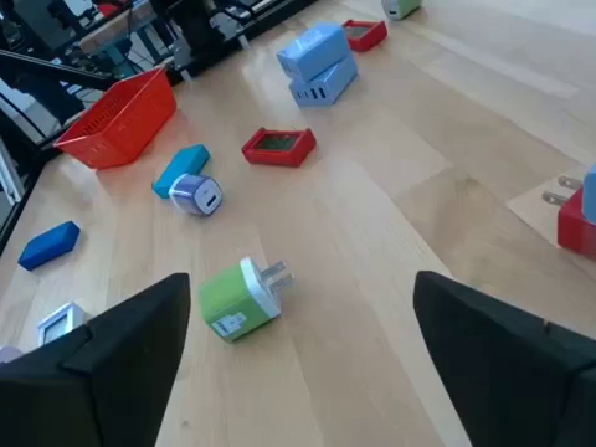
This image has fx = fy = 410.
Q1. After a horizontal flip of the picture, which one should I tell a viewer is the rightmost, the blue block near [51, 243] or the red clock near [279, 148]?
A1. The blue block

Q2. To crop the blue block near [51, 243] out of this picture while leaving the red clock in, which edge, right or left, should the crop come from?
A2. Left

Q3. With a dark bar growing down from the image's top, would the blue block near [51, 243] stay uncovered longer than the red clock?
A3. Yes

